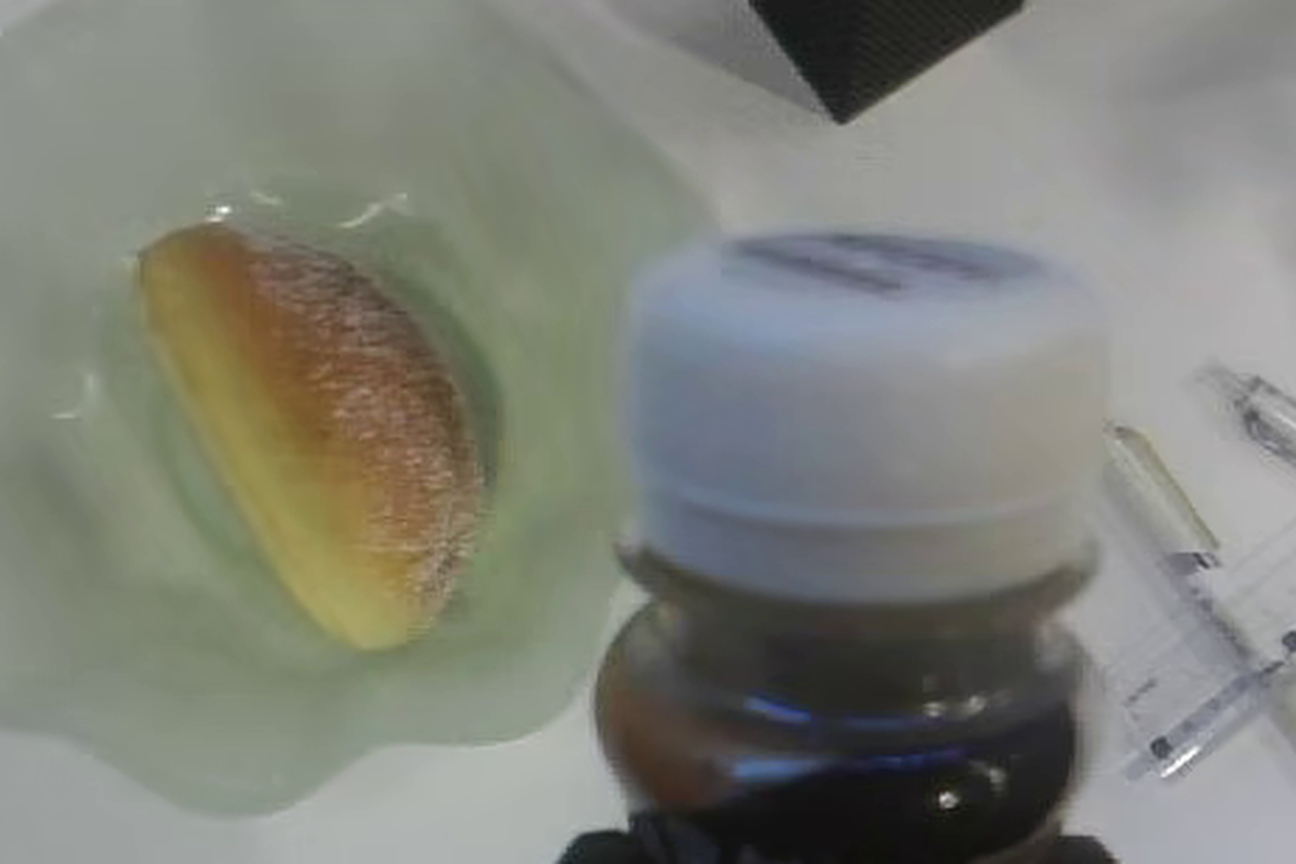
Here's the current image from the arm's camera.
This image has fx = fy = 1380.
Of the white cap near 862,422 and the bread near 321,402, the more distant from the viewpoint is the bread.
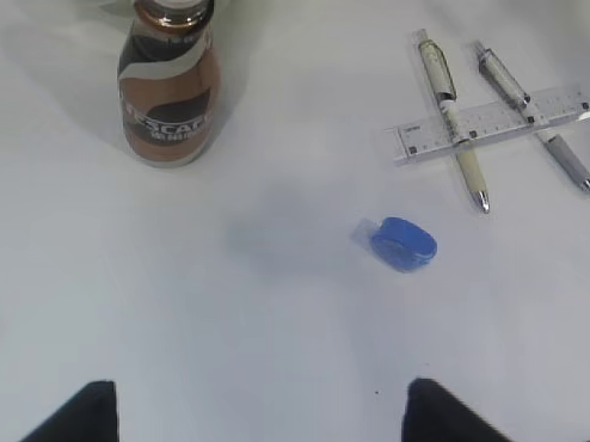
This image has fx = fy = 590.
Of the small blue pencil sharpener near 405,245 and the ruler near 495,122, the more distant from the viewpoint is the ruler.
